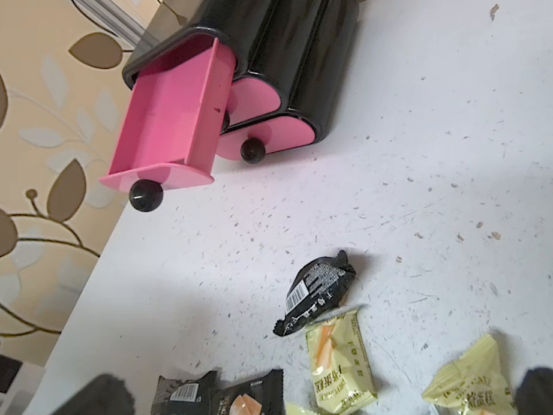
Prompt: How far off is the yellow packet at [339, 365] from whoever took this picture? Answer in millimetres.
Response: 298 mm

Prompt: For the yellow packet at [339, 365], is its width over 24 mm? (yes/no)
Response: yes

